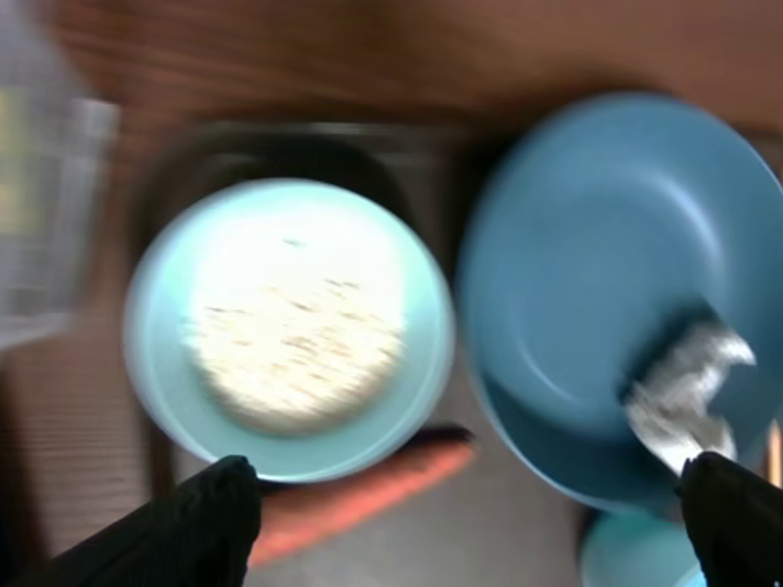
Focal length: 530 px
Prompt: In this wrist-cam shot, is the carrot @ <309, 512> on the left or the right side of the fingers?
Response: left

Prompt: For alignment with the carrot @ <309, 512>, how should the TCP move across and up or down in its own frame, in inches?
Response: left 2.8 inches, down 4.7 inches

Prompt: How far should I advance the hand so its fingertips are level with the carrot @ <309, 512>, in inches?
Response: roughly 3.8 inches

